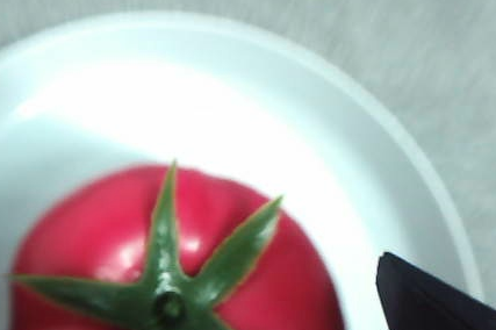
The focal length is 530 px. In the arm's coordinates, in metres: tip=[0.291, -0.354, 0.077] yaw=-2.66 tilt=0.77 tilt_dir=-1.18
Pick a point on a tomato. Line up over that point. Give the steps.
Tomato: at (175, 317)
Spot straight below the gripper: (188, 270)
Error right in the picture ≈ -0.004 m
Error up in the picture ≈ -0.012 m
Picture right, in the arm's axes = (cos(yaw), sin(yaw)) = (cos(-2.66), sin(-2.66)) = (-0.886, -0.463)
Picture up, in the arm's axes = (-sin(yaw), cos(yaw)) = (0.463, -0.886)
Move = error right × picture right + error up × picture up = -0.004 × (-0.886, -0.463) + (-0.012) × (0.463, -0.886) = (-0.002, 0.012) m
Target = tip + move = (0.291, -0.354) + (-0.002, 0.012) = (0.289, -0.342) m
Length of the move = √((-0.002)² + 0.012²) = 0.012 m
Already lined up (within 0.02 m)? 0.012 < 0.02, so yes
